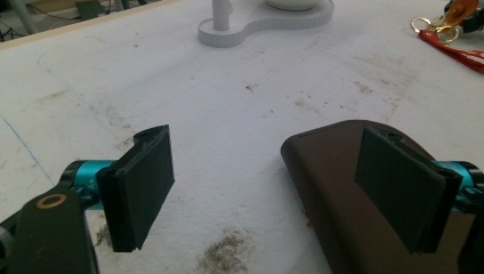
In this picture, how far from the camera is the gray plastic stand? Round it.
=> 34 cm.
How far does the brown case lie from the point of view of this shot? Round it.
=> 11 cm.
